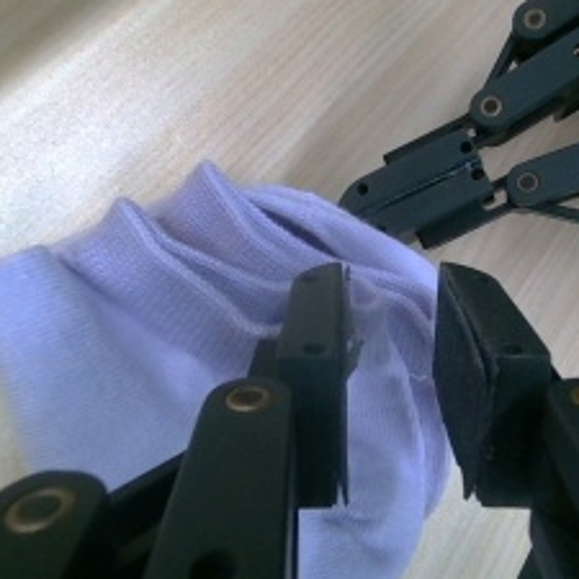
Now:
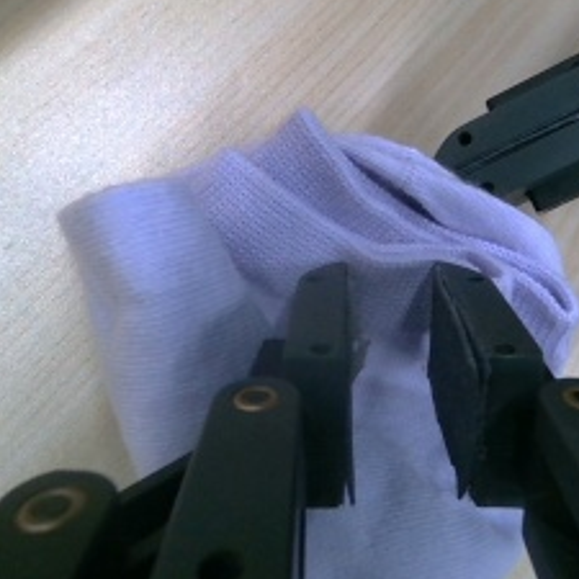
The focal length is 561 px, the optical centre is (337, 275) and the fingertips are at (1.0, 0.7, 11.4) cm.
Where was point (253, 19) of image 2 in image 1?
[185, 83]
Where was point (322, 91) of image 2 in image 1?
[246, 144]
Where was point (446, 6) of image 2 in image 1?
[358, 68]
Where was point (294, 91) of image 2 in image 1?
[221, 144]
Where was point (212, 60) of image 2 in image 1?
[148, 119]
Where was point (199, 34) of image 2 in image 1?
[136, 97]
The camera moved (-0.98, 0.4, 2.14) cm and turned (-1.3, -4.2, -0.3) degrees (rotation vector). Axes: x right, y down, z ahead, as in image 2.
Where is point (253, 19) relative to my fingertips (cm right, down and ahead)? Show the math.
Same point in image 1: (185, 83)
Lens distortion: small
Without the rotation = (185, 83) rotated by (1.3, 4.2, 0.3) degrees = (228, 71)
Disparity in y = 71 - 19 = 52 px
Pixels from centre = 71 - 275 = -204 px
Depth = (focal length * move down - pixels from centre * move ahead) / disparity = (561 * 0.4 - (-204) * 2.14) / 52 = (224.4 - (-436.56)) / 52 = 660.96 / 52 = 12.7 cm
Right of the camera = (x - centre x) * depth / focal length = (253 - 337) * 12.7 / 561 = -1.9 cm
Down from the camera = (y - centre y) * depth / focal length = (19 - 275) * 12.7 / 561 = -5.8 cm
From the fingertips = (right, down, depth) - fingertips = (-1.9, -5.8, 12.7) - (1.0, 0.7, 11.4) = (-2.9, -6.5, 1.3) cm
Would closing now pinch that exact spot? no
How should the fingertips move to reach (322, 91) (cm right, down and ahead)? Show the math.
Same point in image 1: (246, 144)
Lens distortion: small
Without the rotation = (246, 144) rotated by (1.3, 4.2, 0.3) degrees = (288, 131)
Disparity in y = 131 - 91 = 40 px
Pixels from centre = 131 - 275 = -144 px
Depth = (focal length * move down - pixels from centre * move ahead) / disparity = (561 * 0.4 - (-144) * 2.14) / 40 = (224.4 - (-308.16)) / 40 = 532.56 / 40 = 13.3 cm
Right of the camera = (x - centre x) * depth / focal length = (322 - 337) * 13.3 / 561 = -0.4 cm
Down from the camera = (y - centre y) * depth / focal length = (91 - 275) * 13.3 / 561 = -4.4 cm
From the fingertips = (right, down, depth) - fingertips = (-0.4, -4.4, 13.3) - (1.0, 0.7, 11.4) = (-1.4, -5.1, 1.9) cm
Would closing now pinch that exact spot? no
